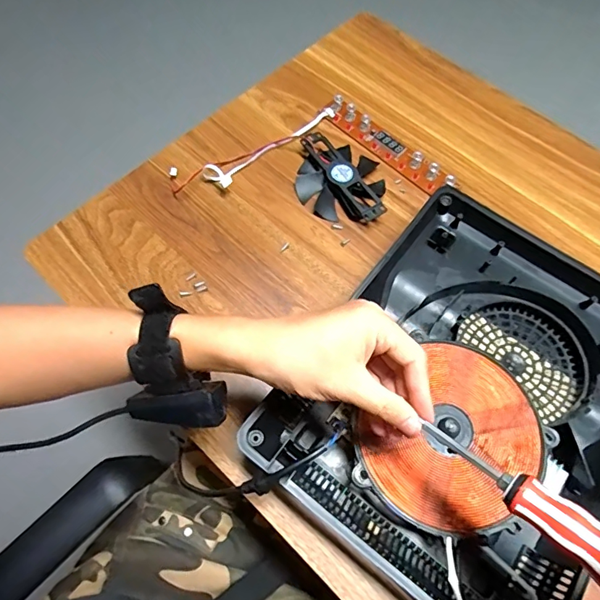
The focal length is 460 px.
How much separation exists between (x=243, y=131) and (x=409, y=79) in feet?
0.833

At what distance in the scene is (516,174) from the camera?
579 millimetres

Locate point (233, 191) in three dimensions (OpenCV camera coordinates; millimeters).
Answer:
(-80, -130, 546)

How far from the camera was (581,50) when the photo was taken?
2189 millimetres

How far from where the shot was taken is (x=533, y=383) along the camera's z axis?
1.449 ft

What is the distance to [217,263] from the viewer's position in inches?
20.03

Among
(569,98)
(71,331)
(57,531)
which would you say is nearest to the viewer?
(71,331)

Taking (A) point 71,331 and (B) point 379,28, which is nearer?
(A) point 71,331

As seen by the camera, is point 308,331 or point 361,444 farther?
point 361,444

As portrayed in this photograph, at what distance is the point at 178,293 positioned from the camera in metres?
0.493

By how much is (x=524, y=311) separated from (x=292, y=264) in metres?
0.249

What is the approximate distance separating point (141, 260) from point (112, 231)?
53 millimetres

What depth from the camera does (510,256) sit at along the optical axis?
0.481 m

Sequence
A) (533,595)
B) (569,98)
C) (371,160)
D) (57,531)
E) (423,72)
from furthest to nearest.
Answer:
(569,98), (423,72), (371,160), (57,531), (533,595)

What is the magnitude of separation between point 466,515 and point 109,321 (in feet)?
0.993

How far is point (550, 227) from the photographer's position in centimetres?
53.9

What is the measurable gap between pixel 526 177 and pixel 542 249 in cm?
14.3

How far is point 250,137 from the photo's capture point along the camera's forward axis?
57.8 centimetres

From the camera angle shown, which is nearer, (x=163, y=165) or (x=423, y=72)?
(x=163, y=165)

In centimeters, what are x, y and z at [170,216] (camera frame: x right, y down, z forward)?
(-15.0, -9.7, 53.2)

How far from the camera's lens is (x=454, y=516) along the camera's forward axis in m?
0.357

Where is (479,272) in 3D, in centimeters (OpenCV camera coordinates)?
(18.7, -2.9, 47.7)

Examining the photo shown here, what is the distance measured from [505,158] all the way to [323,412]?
40.8 cm
